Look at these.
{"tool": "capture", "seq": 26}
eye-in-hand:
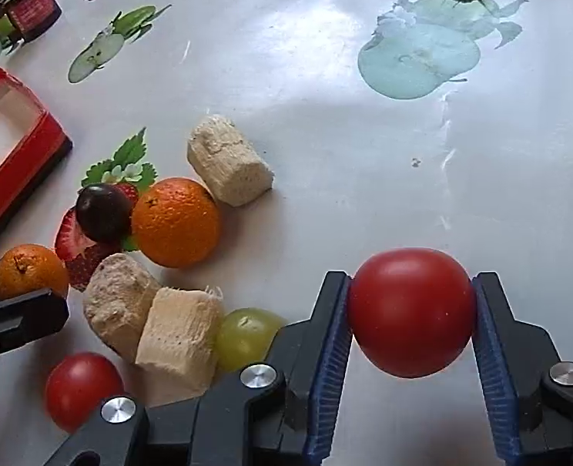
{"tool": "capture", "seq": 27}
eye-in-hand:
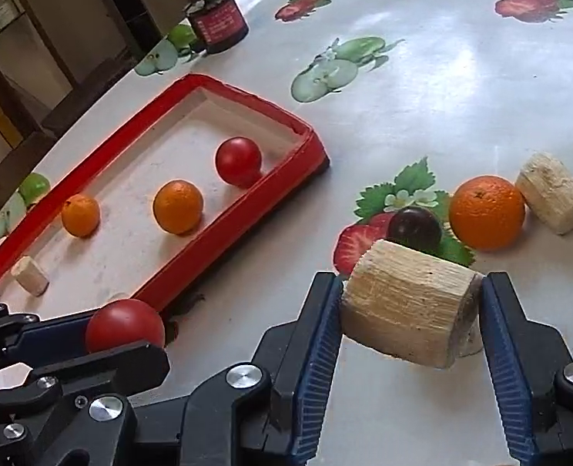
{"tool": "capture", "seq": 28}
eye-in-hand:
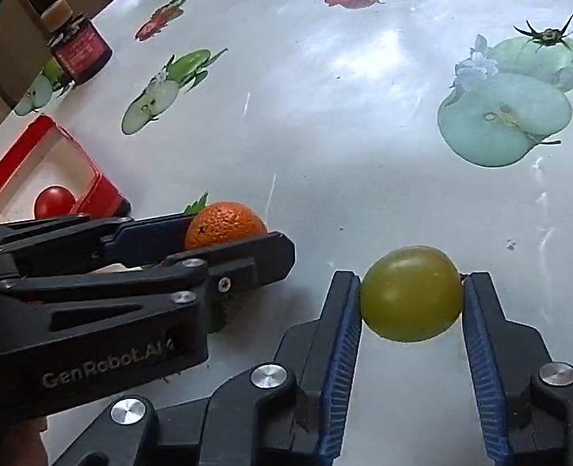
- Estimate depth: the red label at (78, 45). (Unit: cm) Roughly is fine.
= 45
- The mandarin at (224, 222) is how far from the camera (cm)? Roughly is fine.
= 19
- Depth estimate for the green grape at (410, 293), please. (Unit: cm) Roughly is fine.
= 11
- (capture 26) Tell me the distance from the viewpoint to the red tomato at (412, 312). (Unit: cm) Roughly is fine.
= 10
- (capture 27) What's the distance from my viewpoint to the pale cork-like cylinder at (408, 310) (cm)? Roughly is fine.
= 11
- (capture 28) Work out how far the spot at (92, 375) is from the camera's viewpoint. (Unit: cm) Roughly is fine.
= 11
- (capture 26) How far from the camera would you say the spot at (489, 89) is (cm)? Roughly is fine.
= 19
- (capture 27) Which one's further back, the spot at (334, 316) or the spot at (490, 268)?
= spot at (490, 268)
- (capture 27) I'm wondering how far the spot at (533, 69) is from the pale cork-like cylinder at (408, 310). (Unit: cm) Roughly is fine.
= 25
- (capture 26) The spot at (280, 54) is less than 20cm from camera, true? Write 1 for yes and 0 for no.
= 0
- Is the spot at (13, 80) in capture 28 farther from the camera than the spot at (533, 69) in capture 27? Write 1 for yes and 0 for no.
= 1
